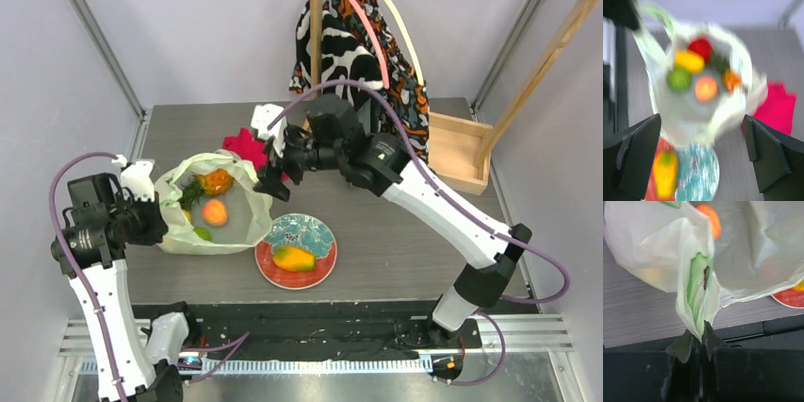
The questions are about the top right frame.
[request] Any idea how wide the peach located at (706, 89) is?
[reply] 0.069 m
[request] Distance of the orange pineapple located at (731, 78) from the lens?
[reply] 0.494 m
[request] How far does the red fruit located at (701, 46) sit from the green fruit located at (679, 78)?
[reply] 0.133 m
